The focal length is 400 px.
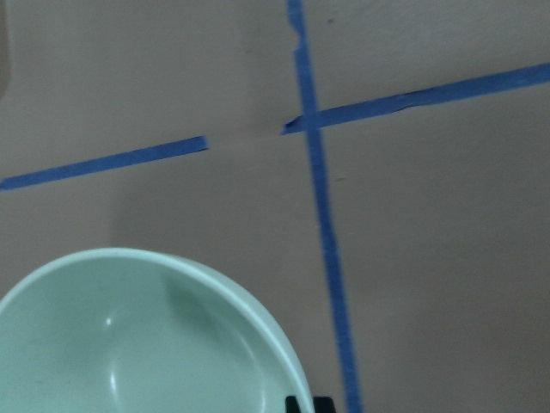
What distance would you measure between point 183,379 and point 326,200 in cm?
12.5

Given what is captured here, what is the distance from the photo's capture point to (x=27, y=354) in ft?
0.595

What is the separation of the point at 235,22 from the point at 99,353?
211 mm

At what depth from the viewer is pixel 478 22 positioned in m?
0.213

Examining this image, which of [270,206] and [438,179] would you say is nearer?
[438,179]

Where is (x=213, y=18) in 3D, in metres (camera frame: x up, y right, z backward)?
(0.124, -0.041, -0.263)

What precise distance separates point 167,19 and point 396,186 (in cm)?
19.2

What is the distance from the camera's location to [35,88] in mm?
309

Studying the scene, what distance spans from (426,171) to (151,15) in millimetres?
214

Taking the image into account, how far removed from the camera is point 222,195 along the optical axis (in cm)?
25.9

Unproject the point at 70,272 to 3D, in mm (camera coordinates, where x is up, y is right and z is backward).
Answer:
(-30, -93, -180)

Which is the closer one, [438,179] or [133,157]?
[438,179]

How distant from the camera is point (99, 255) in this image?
0.581 feet

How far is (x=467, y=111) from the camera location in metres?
0.215

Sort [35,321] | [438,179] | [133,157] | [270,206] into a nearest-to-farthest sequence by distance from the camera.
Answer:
[35,321] < [438,179] < [270,206] < [133,157]

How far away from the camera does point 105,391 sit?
200 mm

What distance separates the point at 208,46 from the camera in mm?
264

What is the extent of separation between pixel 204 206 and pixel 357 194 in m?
0.100

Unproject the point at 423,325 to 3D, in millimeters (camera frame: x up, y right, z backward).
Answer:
(-67, 82, -221)

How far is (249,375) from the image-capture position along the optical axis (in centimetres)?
19.9

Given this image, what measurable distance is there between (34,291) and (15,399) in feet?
0.166

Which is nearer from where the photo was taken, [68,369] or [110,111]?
[68,369]

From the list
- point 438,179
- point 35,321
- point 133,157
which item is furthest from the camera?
point 133,157
